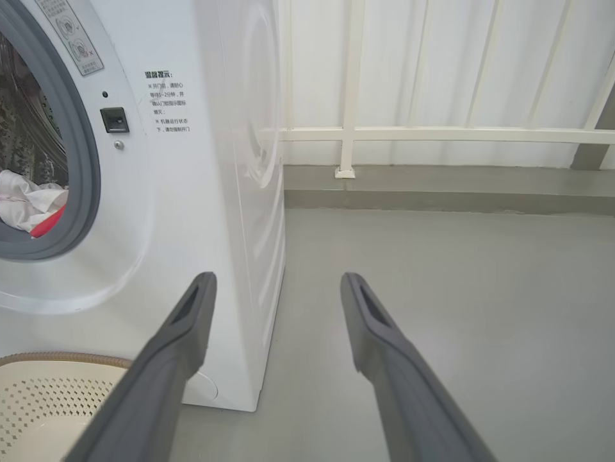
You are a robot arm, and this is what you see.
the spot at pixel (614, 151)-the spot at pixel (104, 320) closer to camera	the spot at pixel (104, 320)
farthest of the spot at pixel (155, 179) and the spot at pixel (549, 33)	the spot at pixel (549, 33)
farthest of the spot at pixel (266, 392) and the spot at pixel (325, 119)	the spot at pixel (325, 119)
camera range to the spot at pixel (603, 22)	93 cm
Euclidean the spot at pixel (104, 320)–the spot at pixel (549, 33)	131 cm
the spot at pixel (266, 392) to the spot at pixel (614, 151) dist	142 cm
